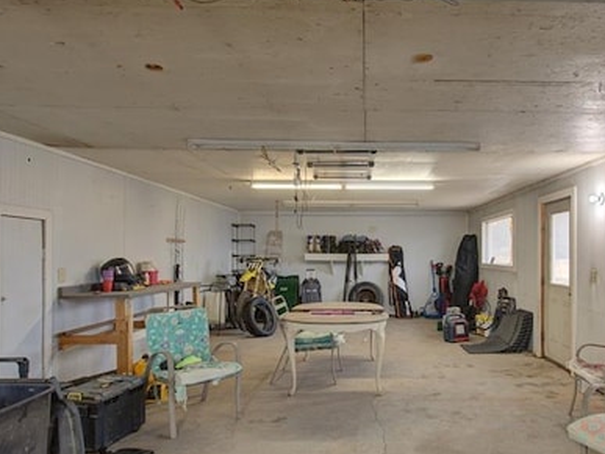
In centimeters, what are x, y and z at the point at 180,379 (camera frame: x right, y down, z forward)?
(-90, 117, 338)

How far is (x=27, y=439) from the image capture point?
193cm

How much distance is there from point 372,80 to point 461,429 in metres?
2.63

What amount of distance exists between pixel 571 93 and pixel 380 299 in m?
7.02

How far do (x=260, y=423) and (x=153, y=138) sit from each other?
2551 mm

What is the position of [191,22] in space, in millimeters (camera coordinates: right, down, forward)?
(-450, -865, 1981)

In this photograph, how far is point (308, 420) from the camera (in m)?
3.50

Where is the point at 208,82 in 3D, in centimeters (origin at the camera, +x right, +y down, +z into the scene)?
(-51, -82, 263)

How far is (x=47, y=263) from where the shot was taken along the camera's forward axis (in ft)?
14.4

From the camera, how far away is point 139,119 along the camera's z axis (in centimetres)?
344

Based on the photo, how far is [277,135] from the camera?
363cm

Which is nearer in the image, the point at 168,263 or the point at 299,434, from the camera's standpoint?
the point at 299,434

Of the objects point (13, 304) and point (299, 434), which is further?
point (13, 304)

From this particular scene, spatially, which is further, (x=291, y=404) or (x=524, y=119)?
(x=291, y=404)

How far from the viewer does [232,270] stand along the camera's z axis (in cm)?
951

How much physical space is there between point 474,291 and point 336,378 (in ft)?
13.3

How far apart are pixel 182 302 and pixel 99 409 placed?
386 centimetres

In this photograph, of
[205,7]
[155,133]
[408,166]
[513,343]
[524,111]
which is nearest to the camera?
[205,7]

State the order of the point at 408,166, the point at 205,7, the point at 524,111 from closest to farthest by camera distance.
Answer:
1. the point at 205,7
2. the point at 524,111
3. the point at 408,166

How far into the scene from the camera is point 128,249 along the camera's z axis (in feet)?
18.8

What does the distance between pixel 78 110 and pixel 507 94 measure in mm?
2880

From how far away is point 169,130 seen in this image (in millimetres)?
3674

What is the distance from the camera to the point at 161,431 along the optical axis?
3.49 m
